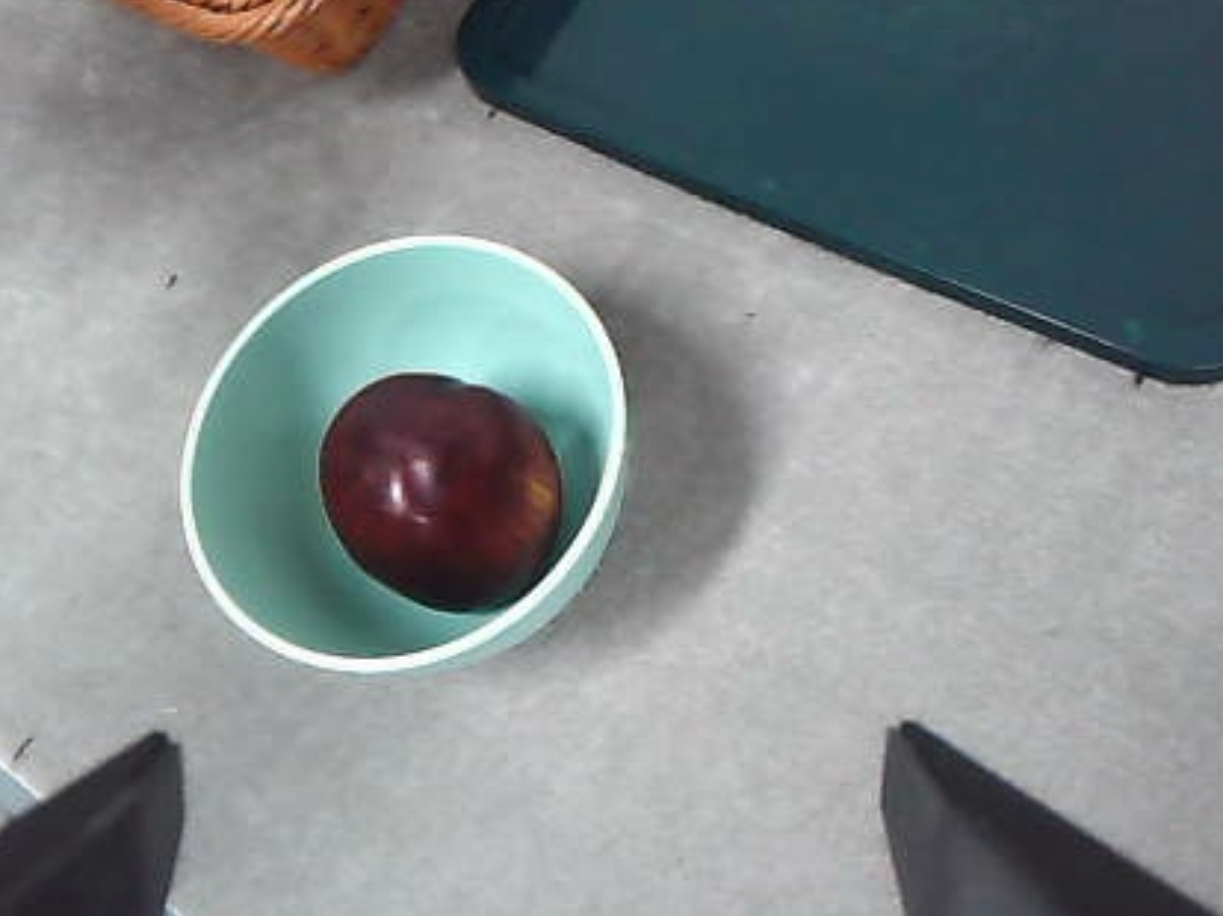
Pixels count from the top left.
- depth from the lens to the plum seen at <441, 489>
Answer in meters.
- roughly 0.327 meters
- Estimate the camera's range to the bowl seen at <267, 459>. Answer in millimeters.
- roughly 367 millimeters
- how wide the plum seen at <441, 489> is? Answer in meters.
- roughly 0.063 meters
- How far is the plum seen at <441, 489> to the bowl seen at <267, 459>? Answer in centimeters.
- roughly 6.5 centimeters
